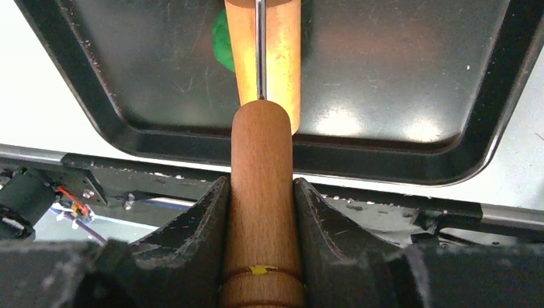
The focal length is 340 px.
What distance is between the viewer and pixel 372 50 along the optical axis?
22.6 centimetres

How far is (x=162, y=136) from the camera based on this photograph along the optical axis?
0.339 meters

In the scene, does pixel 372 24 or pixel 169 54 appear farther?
pixel 169 54

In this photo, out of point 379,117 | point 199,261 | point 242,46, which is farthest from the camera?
point 379,117

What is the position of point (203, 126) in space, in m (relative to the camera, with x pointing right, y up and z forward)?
(-0.066, 0.026, 0.320)

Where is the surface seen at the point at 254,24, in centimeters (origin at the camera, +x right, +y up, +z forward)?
(-0.9, 6.4, 16.2)

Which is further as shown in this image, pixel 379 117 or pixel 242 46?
pixel 379 117

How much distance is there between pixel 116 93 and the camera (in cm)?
31.7

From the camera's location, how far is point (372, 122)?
26.7 cm

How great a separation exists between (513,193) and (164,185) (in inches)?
14.04

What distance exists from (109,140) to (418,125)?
287 mm

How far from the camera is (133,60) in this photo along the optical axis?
0.282 meters

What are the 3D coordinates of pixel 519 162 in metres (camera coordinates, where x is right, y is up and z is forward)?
(0.191, -0.007, 0.260)

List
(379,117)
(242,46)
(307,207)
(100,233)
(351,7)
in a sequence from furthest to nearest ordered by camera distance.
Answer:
(100,233), (379,117), (351,7), (242,46), (307,207)

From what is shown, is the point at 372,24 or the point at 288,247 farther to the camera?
the point at 372,24

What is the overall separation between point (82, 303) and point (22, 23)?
1.125 ft

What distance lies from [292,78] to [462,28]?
0.109 metres

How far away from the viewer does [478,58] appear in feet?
0.695

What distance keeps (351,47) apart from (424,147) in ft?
0.345

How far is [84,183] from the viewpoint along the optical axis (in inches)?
17.21

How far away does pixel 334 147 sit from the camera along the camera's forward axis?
294 millimetres

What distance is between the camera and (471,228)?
0.315 meters

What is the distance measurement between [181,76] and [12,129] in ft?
0.932
